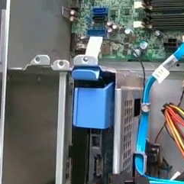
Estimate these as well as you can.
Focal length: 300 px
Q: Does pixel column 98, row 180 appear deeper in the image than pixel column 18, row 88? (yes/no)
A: no
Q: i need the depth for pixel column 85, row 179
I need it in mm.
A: 204
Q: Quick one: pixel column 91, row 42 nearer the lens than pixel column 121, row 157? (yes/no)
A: no
